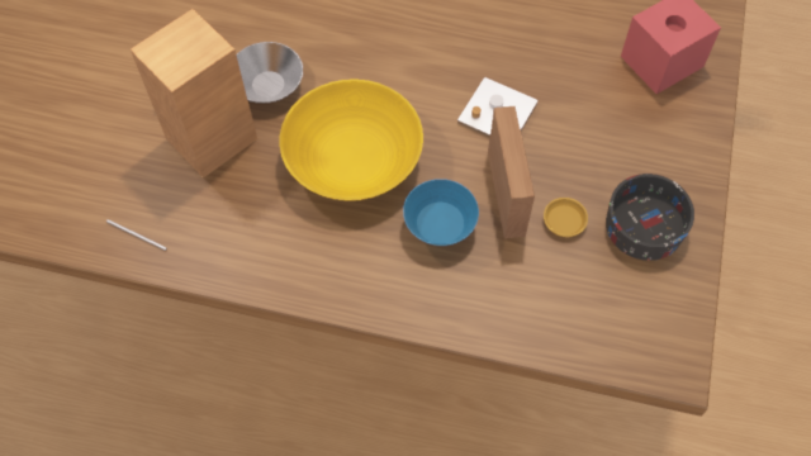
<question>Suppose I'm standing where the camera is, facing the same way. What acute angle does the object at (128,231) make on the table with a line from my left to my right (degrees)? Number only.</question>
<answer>27</answer>
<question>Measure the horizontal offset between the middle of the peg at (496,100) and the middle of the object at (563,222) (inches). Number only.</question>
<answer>7.1</answer>
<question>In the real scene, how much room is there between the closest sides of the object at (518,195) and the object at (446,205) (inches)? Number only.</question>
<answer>1.1</answer>
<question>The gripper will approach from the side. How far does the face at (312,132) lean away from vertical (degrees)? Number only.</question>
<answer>50</answer>
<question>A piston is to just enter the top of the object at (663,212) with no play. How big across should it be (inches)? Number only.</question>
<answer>3.5</answer>
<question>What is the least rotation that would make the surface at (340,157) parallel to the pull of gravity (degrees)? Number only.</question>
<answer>90</answer>
